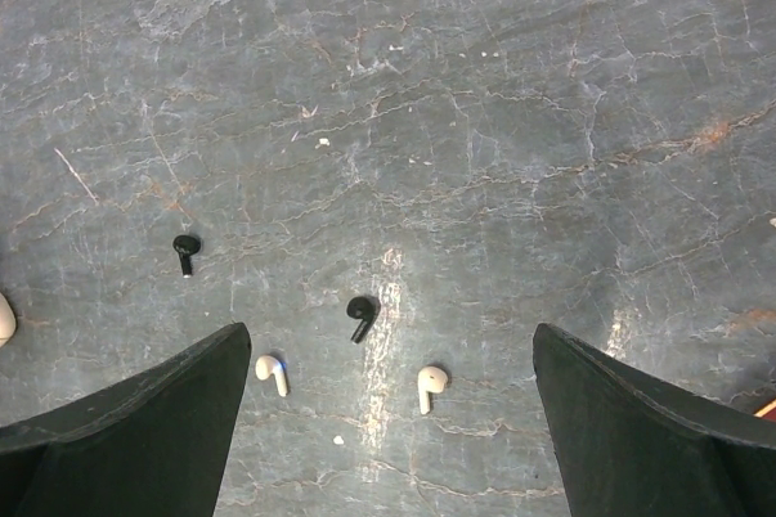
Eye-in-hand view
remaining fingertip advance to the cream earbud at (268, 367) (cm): 9
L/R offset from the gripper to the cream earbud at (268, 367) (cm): left by 9
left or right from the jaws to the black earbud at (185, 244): left
